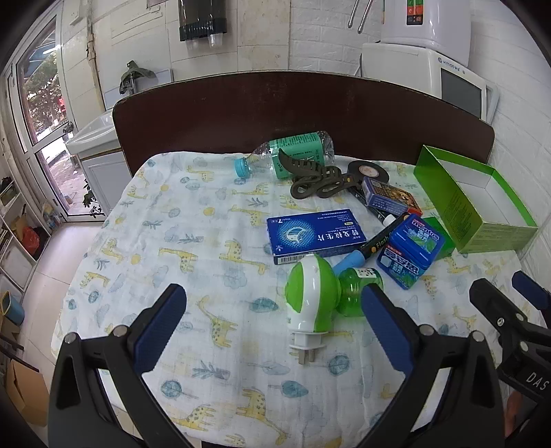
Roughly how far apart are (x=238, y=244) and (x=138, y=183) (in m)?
0.261

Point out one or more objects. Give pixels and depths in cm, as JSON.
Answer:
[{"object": "green-and-white plug-in vaporizer", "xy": [313, 296], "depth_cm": 14.5}, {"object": "blue medicine box", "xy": [313, 235], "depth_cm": 22.8}, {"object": "fallen bottle", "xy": [293, 153], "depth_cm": 28.6}]

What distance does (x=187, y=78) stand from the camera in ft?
2.024

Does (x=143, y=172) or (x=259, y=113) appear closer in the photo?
(x=259, y=113)

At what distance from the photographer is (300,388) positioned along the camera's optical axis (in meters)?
0.136

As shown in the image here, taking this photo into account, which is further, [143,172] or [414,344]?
[143,172]

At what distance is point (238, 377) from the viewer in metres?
0.143

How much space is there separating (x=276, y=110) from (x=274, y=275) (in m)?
0.247

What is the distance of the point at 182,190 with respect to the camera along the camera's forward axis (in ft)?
1.046

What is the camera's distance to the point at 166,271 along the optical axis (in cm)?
21.5

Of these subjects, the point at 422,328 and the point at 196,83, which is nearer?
the point at 422,328

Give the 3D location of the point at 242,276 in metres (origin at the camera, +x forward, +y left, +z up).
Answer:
(0.213, 0.037, -0.052)

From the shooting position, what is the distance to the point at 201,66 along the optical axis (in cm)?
59.1

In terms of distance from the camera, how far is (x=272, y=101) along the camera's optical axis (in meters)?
0.287

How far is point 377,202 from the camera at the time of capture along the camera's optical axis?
25.3 cm

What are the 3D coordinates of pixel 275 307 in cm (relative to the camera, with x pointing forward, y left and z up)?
(19.0, 0.3, -7.6)

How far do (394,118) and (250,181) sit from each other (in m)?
0.273

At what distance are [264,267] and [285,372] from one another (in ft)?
0.359
